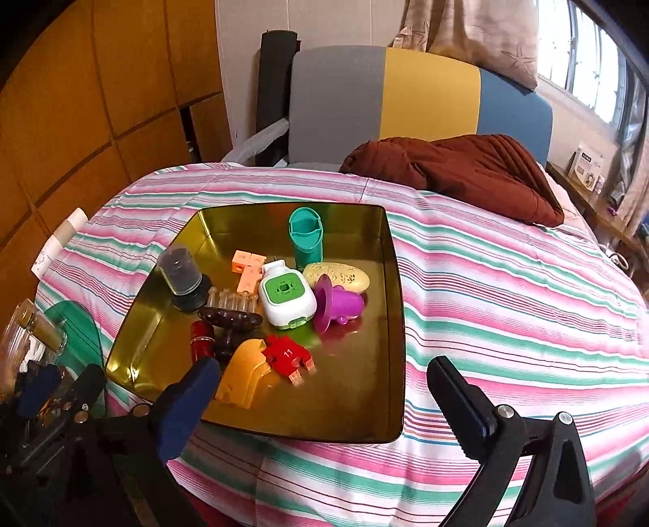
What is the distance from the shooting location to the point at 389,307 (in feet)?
0.84

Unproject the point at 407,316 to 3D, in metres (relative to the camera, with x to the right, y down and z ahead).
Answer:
(0.091, 0.037, 0.256)

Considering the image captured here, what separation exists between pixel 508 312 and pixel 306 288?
0.26 meters

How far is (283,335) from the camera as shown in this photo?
0.25 m

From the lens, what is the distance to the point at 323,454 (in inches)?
6.67

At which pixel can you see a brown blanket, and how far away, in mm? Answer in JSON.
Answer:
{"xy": [458, 170], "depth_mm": 409}

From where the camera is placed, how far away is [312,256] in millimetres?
274

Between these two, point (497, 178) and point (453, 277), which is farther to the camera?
point (497, 178)

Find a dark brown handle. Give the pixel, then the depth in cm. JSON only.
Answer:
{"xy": [229, 318], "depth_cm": 20.0}

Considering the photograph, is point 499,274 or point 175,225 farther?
point 175,225

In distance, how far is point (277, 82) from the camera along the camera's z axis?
2.726ft

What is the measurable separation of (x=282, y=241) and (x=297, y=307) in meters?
0.15

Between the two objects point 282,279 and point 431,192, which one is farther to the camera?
point 431,192

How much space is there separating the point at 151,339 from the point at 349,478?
257 millimetres

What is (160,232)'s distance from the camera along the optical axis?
37.0 cm

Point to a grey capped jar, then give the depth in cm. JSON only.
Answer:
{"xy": [181, 276], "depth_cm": 23.9}

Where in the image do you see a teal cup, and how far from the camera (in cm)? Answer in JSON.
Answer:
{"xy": [306, 237], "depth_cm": 26.0}

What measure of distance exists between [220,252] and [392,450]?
12.77 inches

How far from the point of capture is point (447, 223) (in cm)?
36.7

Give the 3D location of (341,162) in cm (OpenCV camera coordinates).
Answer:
(7.6, -49.3, 93.4)

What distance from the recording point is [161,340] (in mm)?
242

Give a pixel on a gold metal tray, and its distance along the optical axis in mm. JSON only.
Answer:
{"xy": [357, 410], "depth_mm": 197}
